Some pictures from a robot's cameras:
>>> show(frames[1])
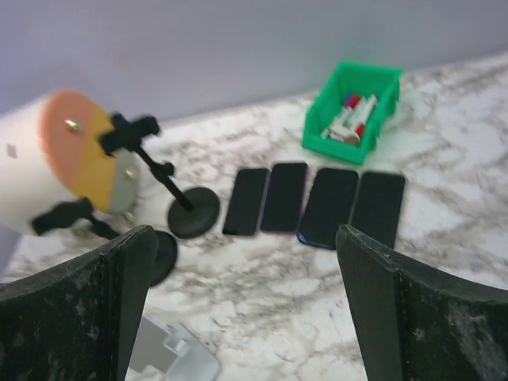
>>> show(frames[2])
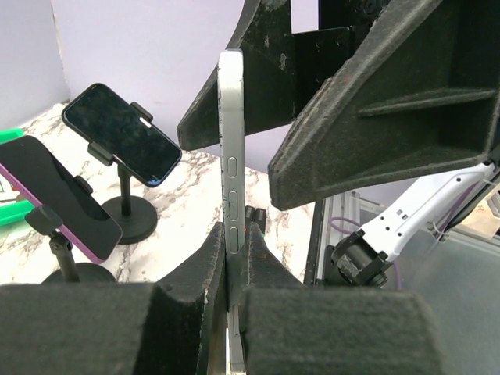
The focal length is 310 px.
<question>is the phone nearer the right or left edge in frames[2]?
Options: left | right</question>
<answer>left</answer>
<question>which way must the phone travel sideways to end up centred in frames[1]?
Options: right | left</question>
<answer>left</answer>
